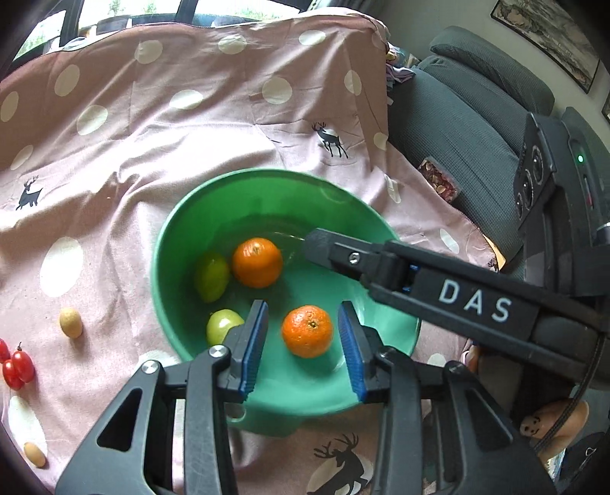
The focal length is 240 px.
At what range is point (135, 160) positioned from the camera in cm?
22.9

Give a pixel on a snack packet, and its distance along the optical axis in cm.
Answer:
(439, 179), 50.2 cm

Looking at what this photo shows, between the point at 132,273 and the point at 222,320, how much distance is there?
0.306 feet

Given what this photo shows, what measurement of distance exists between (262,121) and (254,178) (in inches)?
11.53

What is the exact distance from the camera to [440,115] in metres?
0.539

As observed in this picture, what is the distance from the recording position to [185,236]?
0.168m

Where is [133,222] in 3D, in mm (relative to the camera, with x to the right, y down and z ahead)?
(-167, -26, 181)

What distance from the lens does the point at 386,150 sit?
0.557 meters

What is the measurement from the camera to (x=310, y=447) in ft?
0.443

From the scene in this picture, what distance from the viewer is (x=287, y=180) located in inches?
8.89

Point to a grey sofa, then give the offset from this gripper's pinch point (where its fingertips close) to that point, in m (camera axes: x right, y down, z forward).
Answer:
(477, 114), offset (0.567, -0.482, 0.392)

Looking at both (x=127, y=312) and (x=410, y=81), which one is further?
(x=410, y=81)

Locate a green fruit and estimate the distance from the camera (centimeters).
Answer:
(212, 276), 18.2 centimeters

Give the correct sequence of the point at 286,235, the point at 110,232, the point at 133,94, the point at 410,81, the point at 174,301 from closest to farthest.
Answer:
the point at 174,301 < the point at 110,232 < the point at 286,235 < the point at 133,94 < the point at 410,81

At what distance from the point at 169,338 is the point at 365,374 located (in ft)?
0.318

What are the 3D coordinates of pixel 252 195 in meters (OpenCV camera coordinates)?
(-0.053, -0.053, 0.225)

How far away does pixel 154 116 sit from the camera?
0.305 m

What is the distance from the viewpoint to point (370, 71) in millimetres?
463

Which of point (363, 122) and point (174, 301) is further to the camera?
point (363, 122)

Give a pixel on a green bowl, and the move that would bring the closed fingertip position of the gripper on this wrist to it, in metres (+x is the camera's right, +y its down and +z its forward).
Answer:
(179, 229), offset (-0.095, -0.050, 0.027)

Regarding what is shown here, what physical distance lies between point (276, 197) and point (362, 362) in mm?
197
